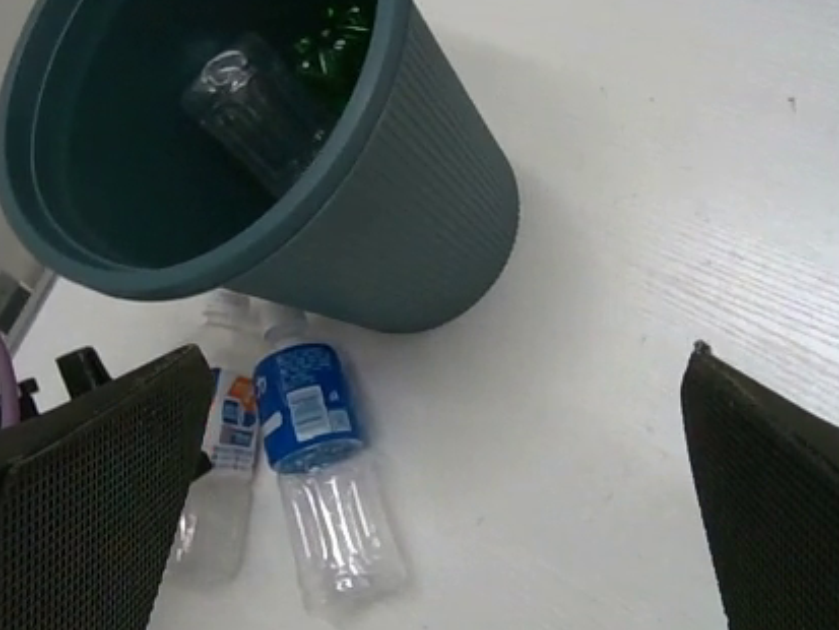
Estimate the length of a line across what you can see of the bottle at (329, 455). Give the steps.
Physical size ≈ 6.2 cm
Opposite edges: (274, 469), (366, 446)
Size in pixels = √((366 - 274)² + (469 - 446)²) = 95 px
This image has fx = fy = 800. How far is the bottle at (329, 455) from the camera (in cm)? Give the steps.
Depth = focal length · physical size / size in pixels = 800 · 6.2 / 95 = 52.2 cm
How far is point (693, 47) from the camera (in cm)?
53.6
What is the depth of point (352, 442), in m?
0.517
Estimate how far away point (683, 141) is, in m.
0.521
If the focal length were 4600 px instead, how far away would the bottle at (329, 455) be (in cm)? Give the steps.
Depth = focal length · physical size / size in pixels = 4600 · 6.2 / 95 = 300.2 cm
